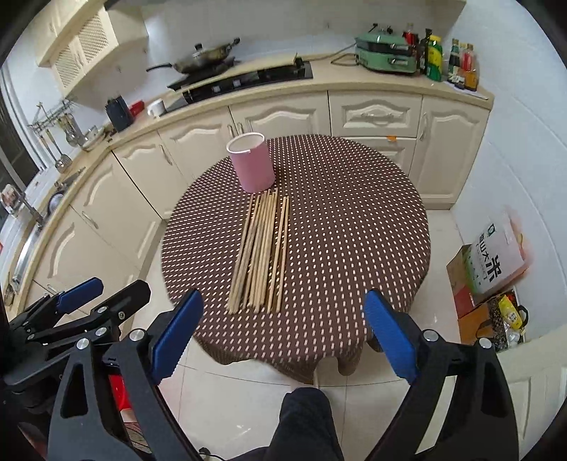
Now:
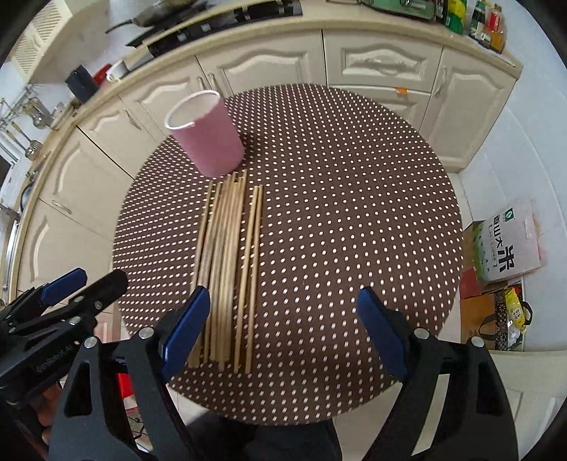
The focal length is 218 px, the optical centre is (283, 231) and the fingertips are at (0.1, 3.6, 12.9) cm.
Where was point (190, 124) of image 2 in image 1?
[247, 151]
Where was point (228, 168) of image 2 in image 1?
[264, 187]
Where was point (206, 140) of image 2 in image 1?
[254, 164]
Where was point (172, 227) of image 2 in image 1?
[221, 222]
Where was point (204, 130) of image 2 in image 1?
[253, 157]
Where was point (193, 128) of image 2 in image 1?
[248, 154]
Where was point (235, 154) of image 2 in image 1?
[270, 178]
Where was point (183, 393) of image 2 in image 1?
[219, 339]
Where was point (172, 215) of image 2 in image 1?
[221, 215]
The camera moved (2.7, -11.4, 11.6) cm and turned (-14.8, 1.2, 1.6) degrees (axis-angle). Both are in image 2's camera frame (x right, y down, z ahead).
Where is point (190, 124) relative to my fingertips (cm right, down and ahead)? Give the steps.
Same point in image 1: (247, 151)
Lens distortion: too large to triangulate
Depth ~ 21.0 cm
Right of the camera ~ -10.5 cm
Down from the camera ~ -12.1 cm
From the fingertips = (right, down, depth) - fingertips = (-10.5, -12.1, 21.0) - (0.1, 3.6, 12.9) = (-10.6, -15.7, 8.1) cm
Would the fingertips close on that exact spot? no
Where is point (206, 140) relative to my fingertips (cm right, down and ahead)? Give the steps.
Same point in image 1: (254, 164)
Lens distortion: too large to triangulate
Depth ~ 23.9 cm
Right of the camera ~ -9.4 cm
Down from the camera ~ -11.2 cm
From the fingertips = (right, down, depth) - fingertips = (-9.4, -11.2, 23.9) - (0.1, 3.6, 12.9) = (-9.5, -14.8, 11.0) cm
Would the fingertips close on that exact spot? no
